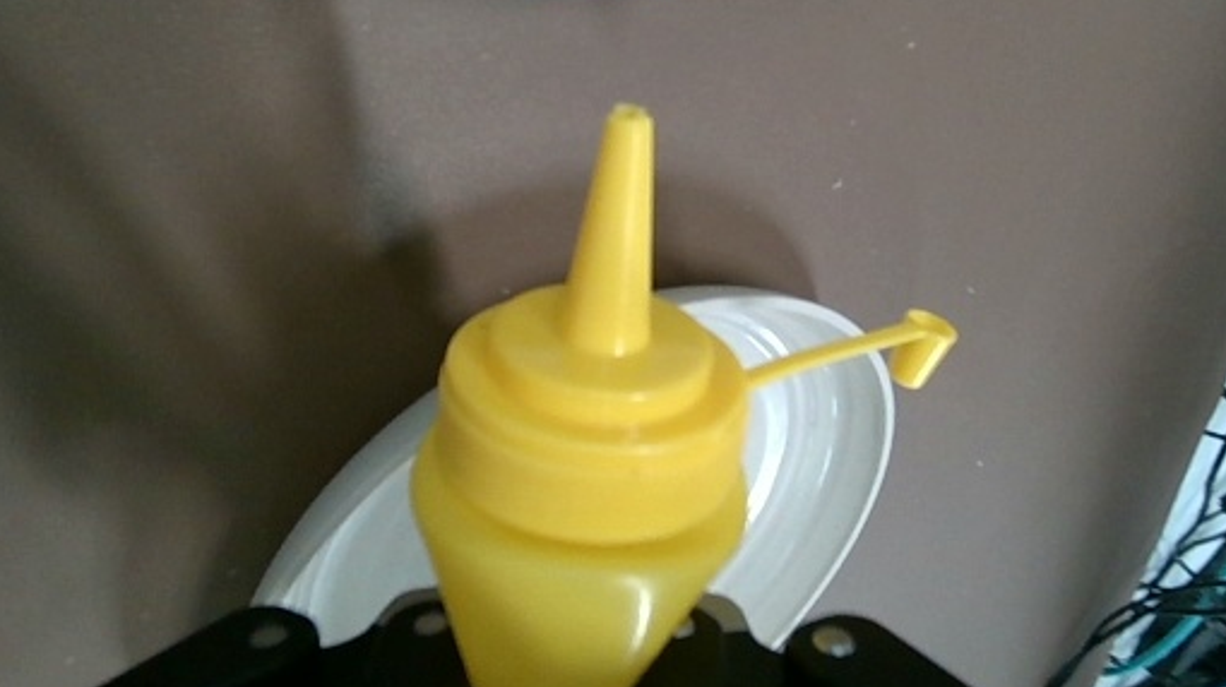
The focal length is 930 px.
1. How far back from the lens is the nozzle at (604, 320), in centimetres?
10.6 cm
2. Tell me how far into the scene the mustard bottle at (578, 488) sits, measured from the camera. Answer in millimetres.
98 mm
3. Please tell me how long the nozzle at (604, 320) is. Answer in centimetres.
2.7 cm
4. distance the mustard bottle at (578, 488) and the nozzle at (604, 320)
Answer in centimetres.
1.9 cm
